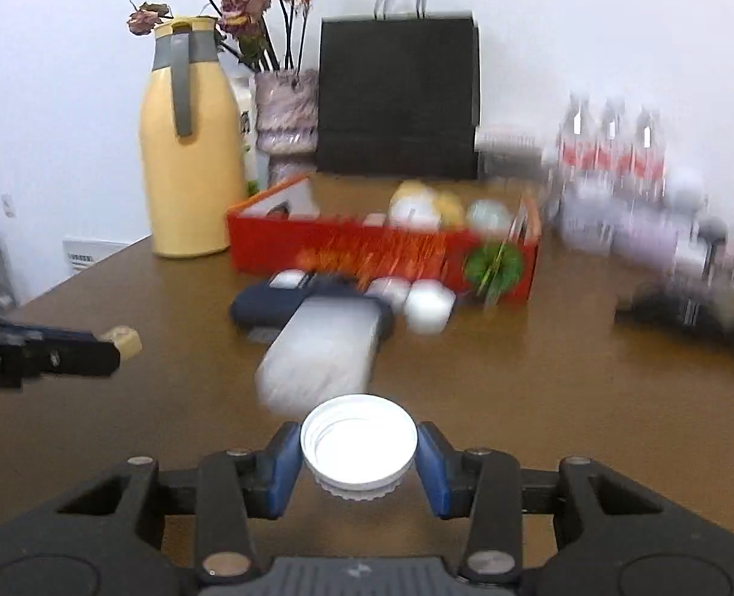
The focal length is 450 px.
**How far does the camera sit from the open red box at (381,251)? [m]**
around 0.438 m

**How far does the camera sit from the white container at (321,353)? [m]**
around 0.281 m

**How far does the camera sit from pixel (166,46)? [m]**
around 0.452 m

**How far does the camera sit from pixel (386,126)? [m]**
around 0.660 m

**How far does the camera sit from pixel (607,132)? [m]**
around 0.623 m

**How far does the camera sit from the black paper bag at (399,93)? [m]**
around 0.631 m

